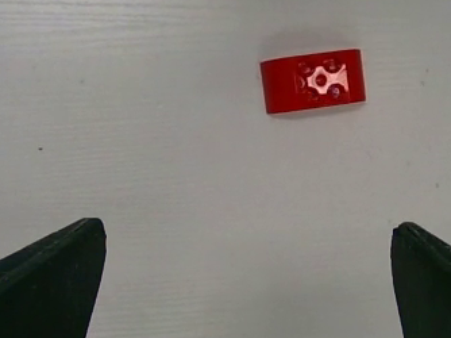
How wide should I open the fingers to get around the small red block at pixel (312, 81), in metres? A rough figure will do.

That'd be about 0.03 m.

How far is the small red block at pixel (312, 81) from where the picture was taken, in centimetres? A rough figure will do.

Somewhere near 31 cm.

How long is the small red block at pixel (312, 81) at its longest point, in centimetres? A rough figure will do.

I'd put the small red block at pixel (312, 81) at 6 cm.

